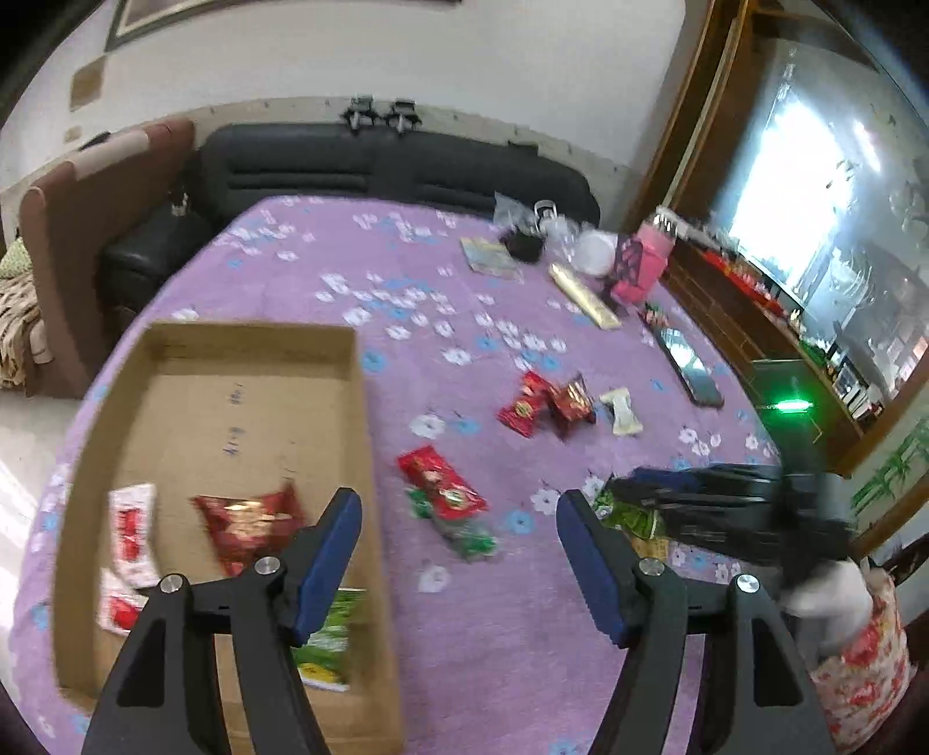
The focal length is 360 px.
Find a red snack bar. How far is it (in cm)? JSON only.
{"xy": [453, 499], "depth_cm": 21.8}
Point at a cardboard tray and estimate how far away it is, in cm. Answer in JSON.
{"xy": [169, 415], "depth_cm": 21.0}
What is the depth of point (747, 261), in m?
1.006
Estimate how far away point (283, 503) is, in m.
0.177
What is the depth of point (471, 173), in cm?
126.0
